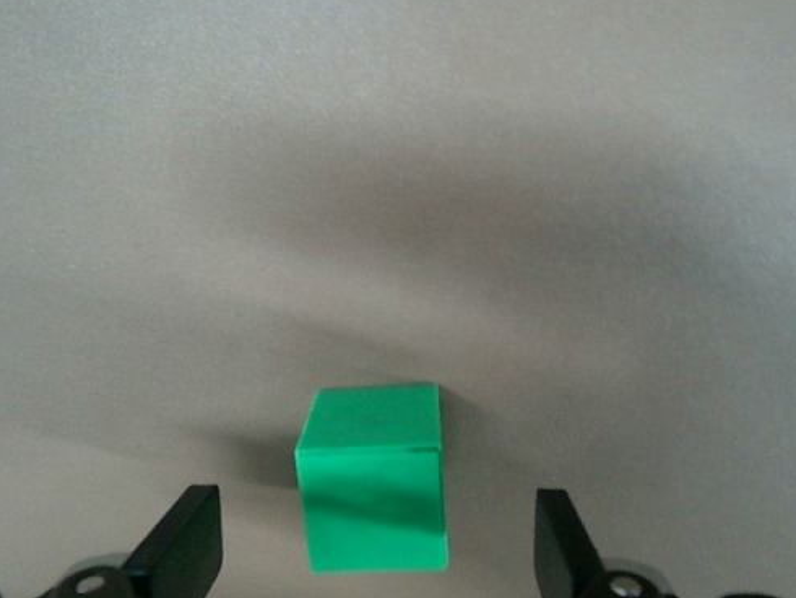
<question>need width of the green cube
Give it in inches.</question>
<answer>Just about 1.3 inches.</answer>
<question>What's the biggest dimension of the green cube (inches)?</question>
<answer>About 1.8 inches, I think.</answer>
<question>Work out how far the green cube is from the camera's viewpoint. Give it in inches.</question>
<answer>Its depth is about 5.4 inches.</answer>
